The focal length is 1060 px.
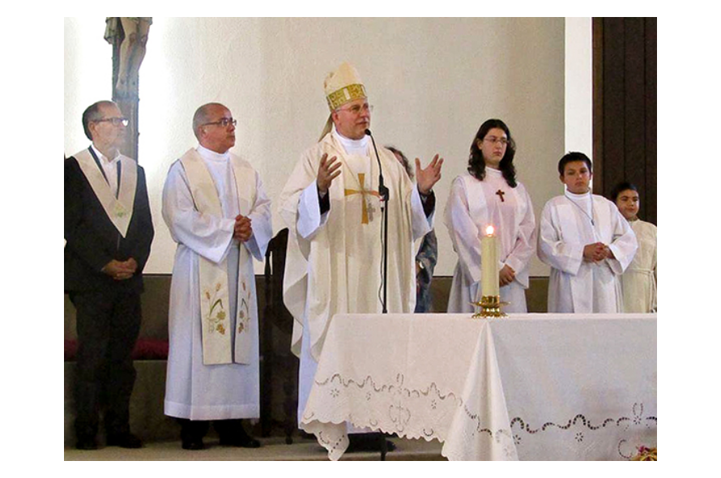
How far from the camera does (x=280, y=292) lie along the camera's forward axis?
6461 mm

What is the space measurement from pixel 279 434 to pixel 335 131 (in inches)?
71.3

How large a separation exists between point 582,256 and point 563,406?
3.39m

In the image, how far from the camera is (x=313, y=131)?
880 cm

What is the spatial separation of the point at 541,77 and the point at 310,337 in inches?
176

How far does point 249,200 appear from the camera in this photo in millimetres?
6117

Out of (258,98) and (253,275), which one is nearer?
(253,275)

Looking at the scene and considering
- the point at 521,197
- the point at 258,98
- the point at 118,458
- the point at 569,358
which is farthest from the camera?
the point at 258,98

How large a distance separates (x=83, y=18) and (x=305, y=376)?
4031 mm

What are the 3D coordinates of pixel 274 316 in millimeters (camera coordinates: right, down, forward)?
(-526, 472, 6477)

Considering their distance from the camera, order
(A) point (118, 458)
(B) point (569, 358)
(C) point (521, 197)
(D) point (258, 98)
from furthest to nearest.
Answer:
1. (D) point (258, 98)
2. (C) point (521, 197)
3. (A) point (118, 458)
4. (B) point (569, 358)

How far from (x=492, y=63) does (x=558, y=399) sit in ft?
21.1

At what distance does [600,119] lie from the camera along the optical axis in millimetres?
8359

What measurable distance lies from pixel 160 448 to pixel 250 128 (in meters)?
3.55

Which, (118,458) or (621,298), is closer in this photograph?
(118,458)

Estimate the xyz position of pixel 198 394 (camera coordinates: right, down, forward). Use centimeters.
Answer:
(-88, 84, 573)

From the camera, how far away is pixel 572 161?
675cm

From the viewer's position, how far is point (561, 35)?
9125 mm

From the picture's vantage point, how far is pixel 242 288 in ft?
19.6

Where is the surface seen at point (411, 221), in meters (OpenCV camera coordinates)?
(0.28, -0.10, 5.79)

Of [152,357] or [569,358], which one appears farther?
[152,357]

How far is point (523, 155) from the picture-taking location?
9.12 metres

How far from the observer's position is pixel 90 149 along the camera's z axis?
6.11m
